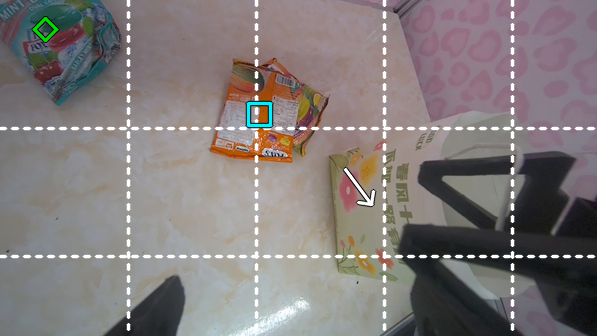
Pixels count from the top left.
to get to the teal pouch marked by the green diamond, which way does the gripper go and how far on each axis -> The end effector reaches the teal pouch marked by the green diamond with its fingertips after moving 12.0 inches to the left, 3.1 inches up and 10.7 inches forward.
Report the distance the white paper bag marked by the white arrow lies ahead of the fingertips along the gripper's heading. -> Moving straight along its axis, the tool tip reaches the level of the white paper bag marked by the white arrow after 7.9 inches.
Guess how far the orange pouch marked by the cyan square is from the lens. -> The z-distance from the camera to the orange pouch marked by the cyan square is 15.7 inches.
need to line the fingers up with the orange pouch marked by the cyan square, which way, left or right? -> Relative to the end effector, the orange pouch marked by the cyan square falls on the left.
